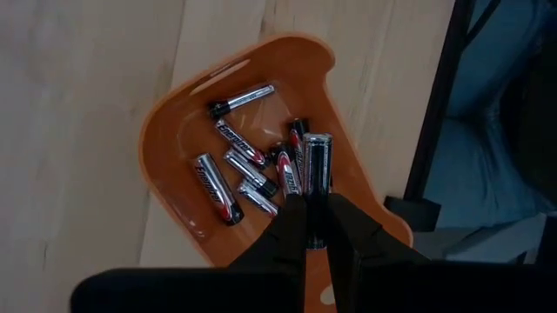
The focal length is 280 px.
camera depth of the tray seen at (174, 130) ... 16.7 centimeters.
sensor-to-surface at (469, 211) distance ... 27.1 centimeters.
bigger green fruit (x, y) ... Not in view.
